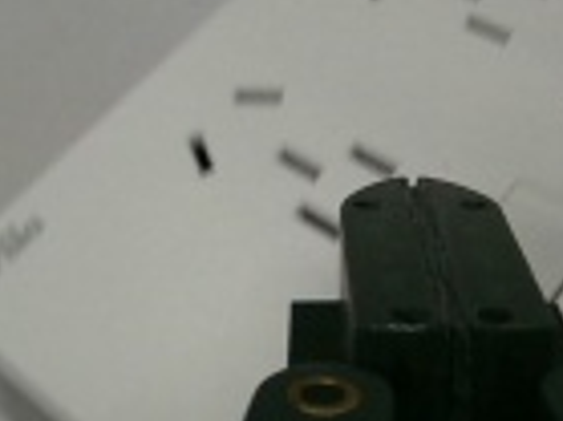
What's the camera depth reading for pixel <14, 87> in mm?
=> 185
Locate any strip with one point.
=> <451, 14>
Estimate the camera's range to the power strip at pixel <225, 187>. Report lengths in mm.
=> Not found
